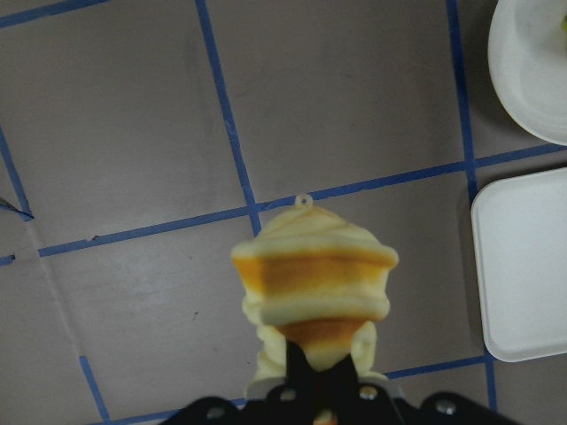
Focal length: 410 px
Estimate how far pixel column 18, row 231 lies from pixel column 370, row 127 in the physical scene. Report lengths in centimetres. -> roughly 40.8 cm
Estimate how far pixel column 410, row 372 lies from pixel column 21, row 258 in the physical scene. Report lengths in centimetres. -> roughly 48.0 cm
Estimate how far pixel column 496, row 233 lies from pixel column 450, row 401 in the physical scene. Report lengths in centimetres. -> roughly 40.1 cm
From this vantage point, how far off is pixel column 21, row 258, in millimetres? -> roughly 472 mm
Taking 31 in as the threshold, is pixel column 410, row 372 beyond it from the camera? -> no
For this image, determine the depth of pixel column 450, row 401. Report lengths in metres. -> roughly 0.105 m
